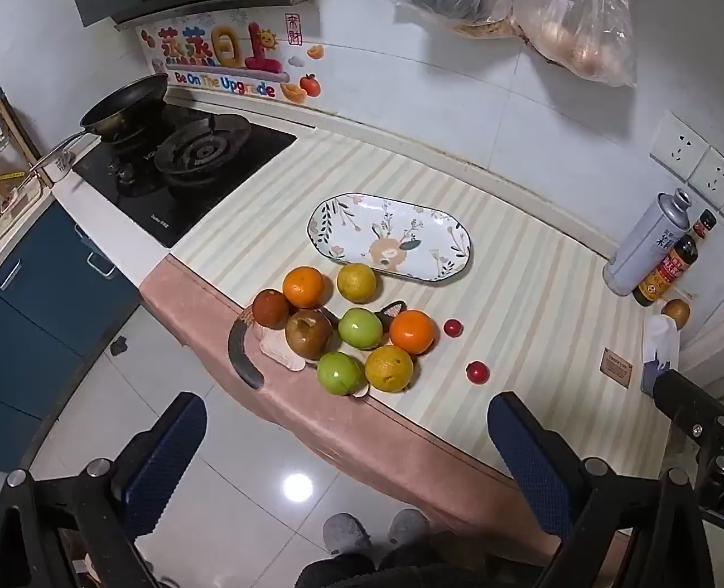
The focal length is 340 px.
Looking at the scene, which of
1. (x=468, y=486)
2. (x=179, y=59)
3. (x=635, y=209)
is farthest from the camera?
(x=179, y=59)

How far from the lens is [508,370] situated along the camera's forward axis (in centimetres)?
47.4

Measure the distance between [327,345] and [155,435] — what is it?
1.372 feet

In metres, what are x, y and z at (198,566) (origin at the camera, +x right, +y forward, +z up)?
(-0.587, 0.856, -1.013)

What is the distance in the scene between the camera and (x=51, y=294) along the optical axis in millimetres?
898

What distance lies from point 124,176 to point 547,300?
98.3cm

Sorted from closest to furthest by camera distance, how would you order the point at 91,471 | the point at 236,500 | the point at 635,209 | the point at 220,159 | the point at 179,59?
1. the point at 91,471
2. the point at 635,209
3. the point at 220,159
4. the point at 179,59
5. the point at 236,500

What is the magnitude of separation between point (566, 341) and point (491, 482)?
0.26 metres

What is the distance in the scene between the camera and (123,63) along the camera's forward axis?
0.82m

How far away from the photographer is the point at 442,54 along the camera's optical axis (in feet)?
1.59

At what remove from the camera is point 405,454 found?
41.6cm

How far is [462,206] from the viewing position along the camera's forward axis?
0.64 meters

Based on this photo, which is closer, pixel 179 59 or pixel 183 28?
pixel 183 28

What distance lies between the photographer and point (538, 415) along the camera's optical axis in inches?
17.20

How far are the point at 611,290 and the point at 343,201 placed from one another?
1.822 ft

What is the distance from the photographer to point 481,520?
365mm

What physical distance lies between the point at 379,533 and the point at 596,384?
35.66 inches

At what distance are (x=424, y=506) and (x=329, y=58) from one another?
84.4 cm

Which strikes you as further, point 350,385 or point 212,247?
point 212,247

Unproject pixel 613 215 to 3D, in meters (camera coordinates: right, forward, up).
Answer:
(0.489, 0.520, 0.150)

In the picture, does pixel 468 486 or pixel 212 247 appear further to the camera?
pixel 212 247

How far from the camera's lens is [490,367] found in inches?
18.81

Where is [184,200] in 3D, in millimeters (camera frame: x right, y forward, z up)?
(-384, 657, 204)
